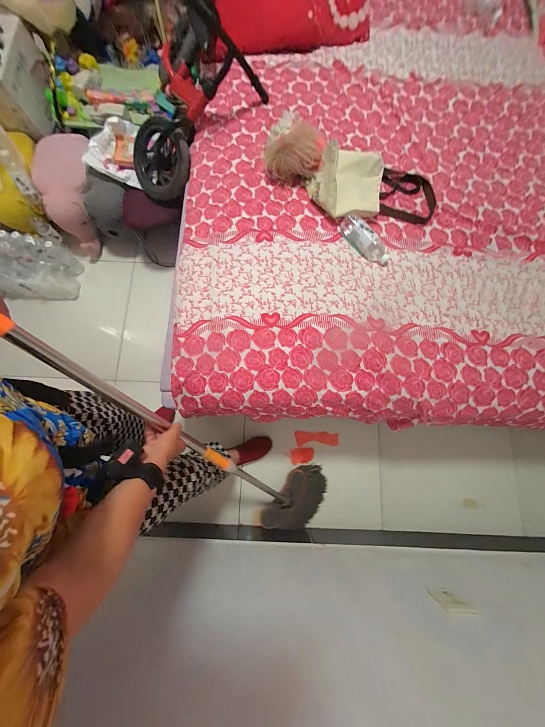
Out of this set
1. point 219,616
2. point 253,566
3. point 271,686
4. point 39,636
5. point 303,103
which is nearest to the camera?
point 39,636

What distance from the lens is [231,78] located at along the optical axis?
976 mm

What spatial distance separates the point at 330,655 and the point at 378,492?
702 millimetres

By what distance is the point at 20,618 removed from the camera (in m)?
0.173

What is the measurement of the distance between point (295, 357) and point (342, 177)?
0.632 m

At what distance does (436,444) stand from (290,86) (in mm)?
1673

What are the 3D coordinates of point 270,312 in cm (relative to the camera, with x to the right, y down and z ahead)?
(-0.6, -15.0, 74.4)

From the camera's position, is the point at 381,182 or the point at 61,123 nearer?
the point at 381,182

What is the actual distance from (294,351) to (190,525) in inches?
33.24

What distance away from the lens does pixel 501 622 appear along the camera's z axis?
608 millimetres

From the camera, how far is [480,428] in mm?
1255

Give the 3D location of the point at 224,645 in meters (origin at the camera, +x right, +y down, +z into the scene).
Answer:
(-0.102, 0.602, 0.542)

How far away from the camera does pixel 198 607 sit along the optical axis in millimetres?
648

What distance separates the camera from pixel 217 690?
45.3cm

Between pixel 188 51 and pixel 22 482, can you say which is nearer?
pixel 22 482

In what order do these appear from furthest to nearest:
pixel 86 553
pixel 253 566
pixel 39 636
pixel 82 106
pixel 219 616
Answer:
pixel 82 106 > pixel 253 566 > pixel 219 616 > pixel 86 553 > pixel 39 636

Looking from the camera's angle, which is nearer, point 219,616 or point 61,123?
point 219,616

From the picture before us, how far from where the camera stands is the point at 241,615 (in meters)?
0.624

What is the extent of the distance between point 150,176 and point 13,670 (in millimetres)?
1351

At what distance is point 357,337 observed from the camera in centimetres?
72.2

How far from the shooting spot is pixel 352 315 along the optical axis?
749 millimetres

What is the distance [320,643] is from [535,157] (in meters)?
1.628

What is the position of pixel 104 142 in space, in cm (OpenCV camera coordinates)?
(-68.7, -90.2, 103.5)
